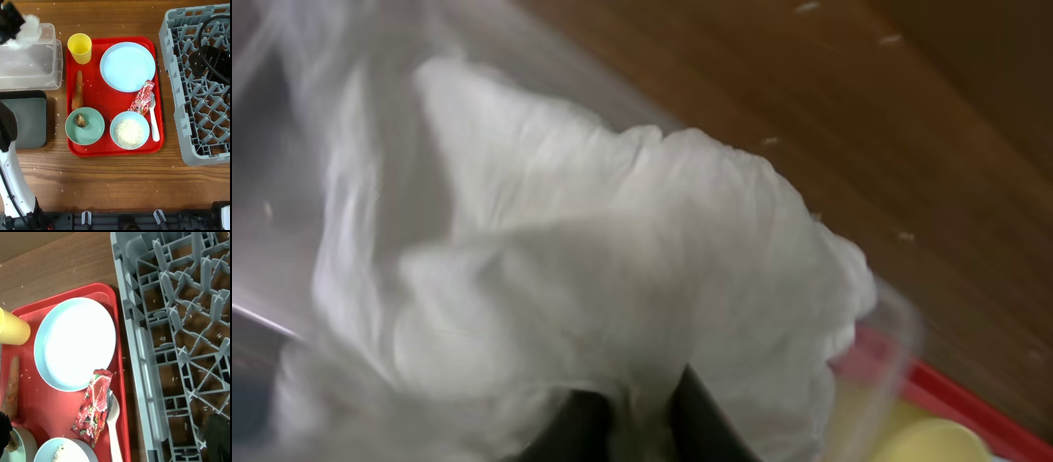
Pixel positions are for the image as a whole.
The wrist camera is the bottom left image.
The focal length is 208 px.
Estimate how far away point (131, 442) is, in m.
0.336
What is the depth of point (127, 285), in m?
0.300
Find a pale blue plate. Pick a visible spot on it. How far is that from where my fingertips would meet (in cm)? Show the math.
Where the fingertips would meet: at (105, 422), depth ≈ 9.5 cm
Pale blue plate: at (74, 344), depth ≈ 41.8 cm
Ahead = object depth - fingertip depth = 41.8 - 9.5 = 32.3 cm
Right of the fingertips ≈ -6.3 cm
Down from the fingertips ≈ -3.9 cm
Distance = √(ahead² + right² + down²) = √(32.3² + (-6.3)² + (-3.9)²) = 33.1 cm
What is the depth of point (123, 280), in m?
0.288
